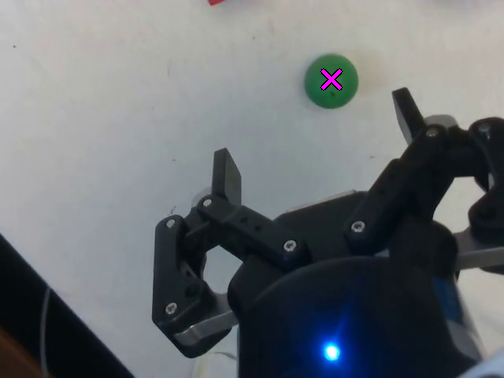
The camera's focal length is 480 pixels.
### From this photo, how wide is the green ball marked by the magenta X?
4.4 centimeters

